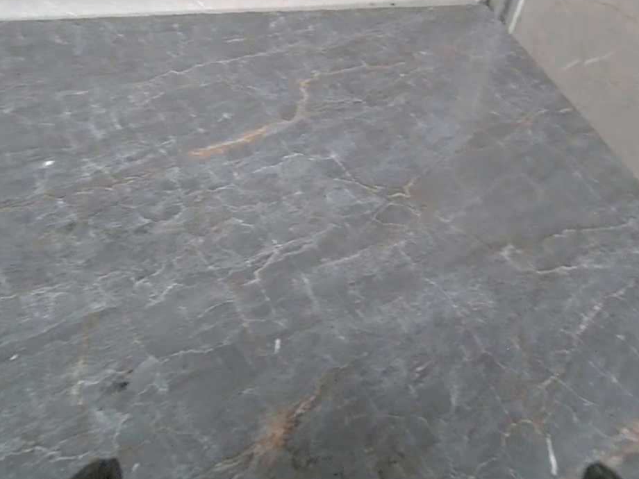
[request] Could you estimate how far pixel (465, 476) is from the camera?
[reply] 19.1 cm
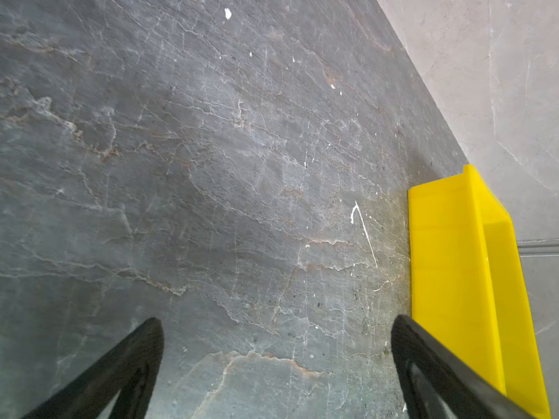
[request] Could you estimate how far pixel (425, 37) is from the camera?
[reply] 43.5 cm
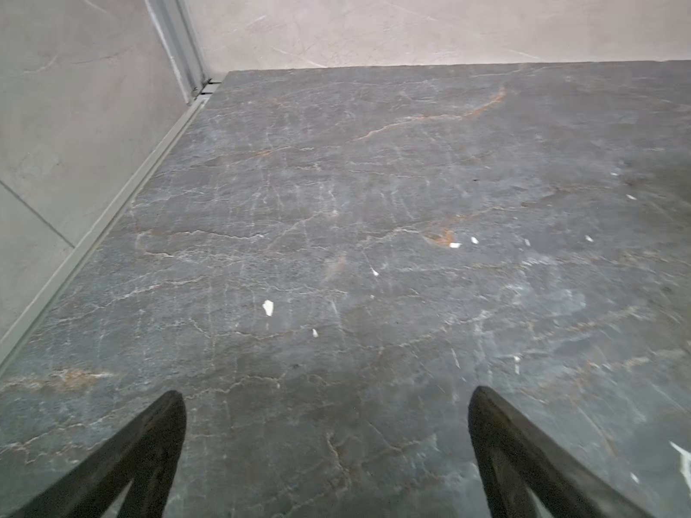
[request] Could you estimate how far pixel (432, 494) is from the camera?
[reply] 13.1 cm
